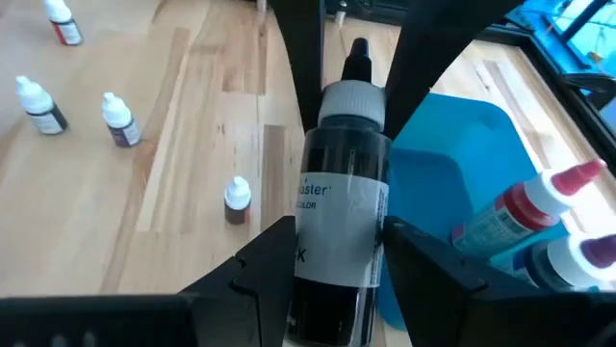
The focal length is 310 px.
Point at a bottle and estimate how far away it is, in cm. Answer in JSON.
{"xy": [48, 119], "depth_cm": 23.4}
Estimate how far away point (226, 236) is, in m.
0.23
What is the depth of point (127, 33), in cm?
32.9
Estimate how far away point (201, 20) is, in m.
0.37
